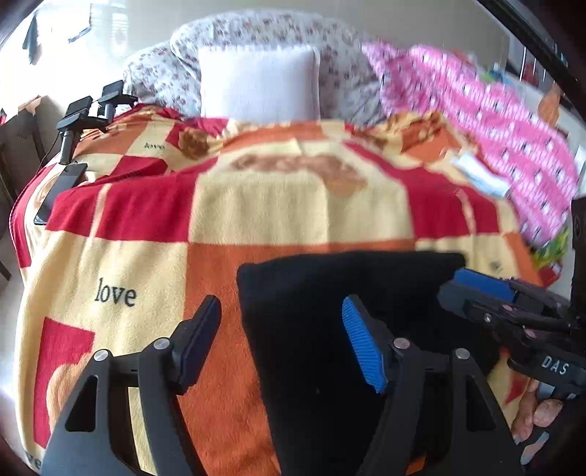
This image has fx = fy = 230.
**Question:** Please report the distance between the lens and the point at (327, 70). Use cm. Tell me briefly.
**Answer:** I'd say 64.9 centimetres.

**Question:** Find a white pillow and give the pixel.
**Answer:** (258, 84)

